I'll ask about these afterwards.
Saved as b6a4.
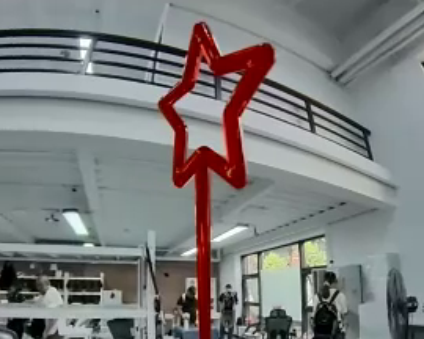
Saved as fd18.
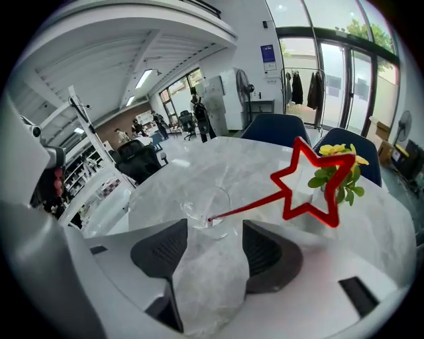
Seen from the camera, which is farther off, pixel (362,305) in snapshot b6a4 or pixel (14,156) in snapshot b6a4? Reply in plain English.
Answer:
The farther one is pixel (362,305) in snapshot b6a4.
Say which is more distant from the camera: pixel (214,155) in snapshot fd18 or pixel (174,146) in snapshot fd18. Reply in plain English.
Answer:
Pixel (174,146) in snapshot fd18.
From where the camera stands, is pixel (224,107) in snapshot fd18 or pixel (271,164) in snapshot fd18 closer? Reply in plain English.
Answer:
Should be pixel (271,164) in snapshot fd18.
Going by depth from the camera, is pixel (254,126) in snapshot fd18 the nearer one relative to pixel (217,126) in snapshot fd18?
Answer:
yes
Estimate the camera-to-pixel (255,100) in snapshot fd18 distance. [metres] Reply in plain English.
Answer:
Maybe 2.42 m.
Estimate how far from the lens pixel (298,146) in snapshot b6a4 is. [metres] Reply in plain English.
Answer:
2.66 m.
